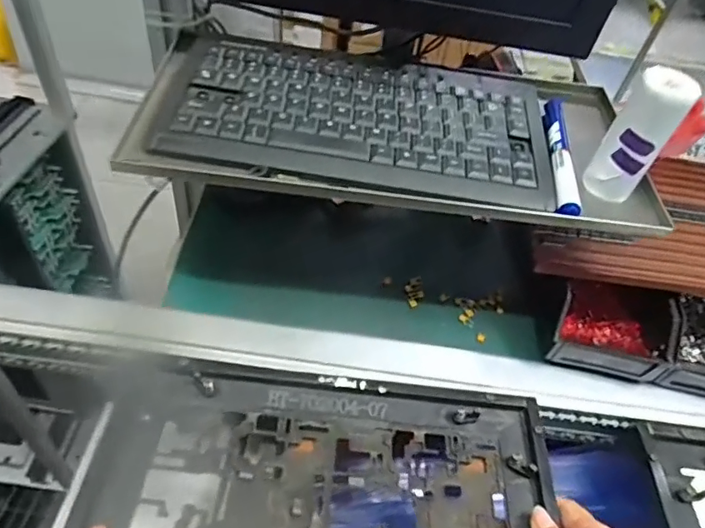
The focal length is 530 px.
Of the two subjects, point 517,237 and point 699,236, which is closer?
point 699,236

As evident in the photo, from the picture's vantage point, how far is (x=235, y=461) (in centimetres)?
38.8

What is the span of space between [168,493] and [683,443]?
0.415 metres

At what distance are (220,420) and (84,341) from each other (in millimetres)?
137

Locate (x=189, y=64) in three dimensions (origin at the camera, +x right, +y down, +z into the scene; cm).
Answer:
(-13.2, -16.1, 42.6)

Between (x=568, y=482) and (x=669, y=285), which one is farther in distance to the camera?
(x=568, y=482)

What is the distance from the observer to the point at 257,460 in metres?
0.392

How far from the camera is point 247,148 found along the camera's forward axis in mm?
380

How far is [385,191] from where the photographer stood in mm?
381

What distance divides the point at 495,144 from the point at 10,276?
64.8 cm

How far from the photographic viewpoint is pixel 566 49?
16.72 inches

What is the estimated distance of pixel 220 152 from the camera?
37.9 cm

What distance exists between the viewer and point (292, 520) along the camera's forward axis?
0.364 meters

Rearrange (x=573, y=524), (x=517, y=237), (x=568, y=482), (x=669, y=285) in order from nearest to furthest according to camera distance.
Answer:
(x=573, y=524) < (x=669, y=285) < (x=568, y=482) < (x=517, y=237)

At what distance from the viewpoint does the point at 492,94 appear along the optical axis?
1.493ft

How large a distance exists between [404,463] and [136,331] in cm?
26.1

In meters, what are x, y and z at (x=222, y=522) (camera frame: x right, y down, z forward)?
(-0.089, 0.177, 0.360)

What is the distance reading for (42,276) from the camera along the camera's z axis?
71.3cm

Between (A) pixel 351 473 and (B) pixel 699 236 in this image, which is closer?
(A) pixel 351 473

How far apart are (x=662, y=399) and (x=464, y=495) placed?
0.724ft

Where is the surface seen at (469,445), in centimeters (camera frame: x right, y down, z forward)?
(9.2, 14.3, 41.4)

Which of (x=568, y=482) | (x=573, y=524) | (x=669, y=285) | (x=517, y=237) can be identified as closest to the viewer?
(x=573, y=524)

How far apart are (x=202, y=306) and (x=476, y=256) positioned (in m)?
0.298
